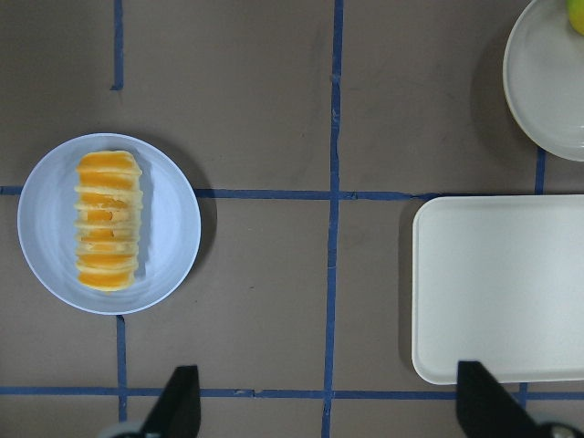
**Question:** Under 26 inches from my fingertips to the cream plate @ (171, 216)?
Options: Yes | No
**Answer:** Yes

